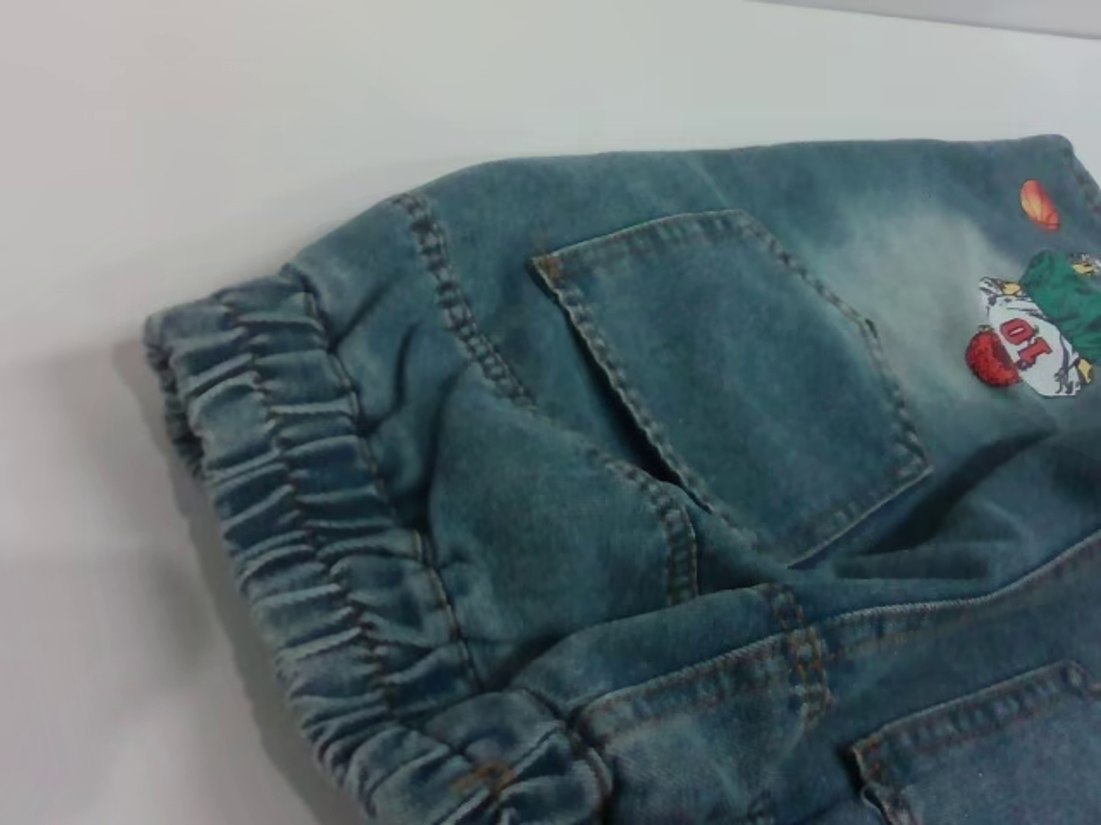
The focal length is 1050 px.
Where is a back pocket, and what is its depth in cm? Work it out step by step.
Position in the image: (750, 377)
Endpoints: (651, 222), (854, 523)
Size in the image = √((854 - 651)² + (523 - 222)²) = 363 px
Real size ≈ 12.5 cm
Depth = focal length × real size / size in the image = 1050 × 12.5 / 363 = 36.2 cm
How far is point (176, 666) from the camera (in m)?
0.24
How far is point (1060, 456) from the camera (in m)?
0.37
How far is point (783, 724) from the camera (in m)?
0.27
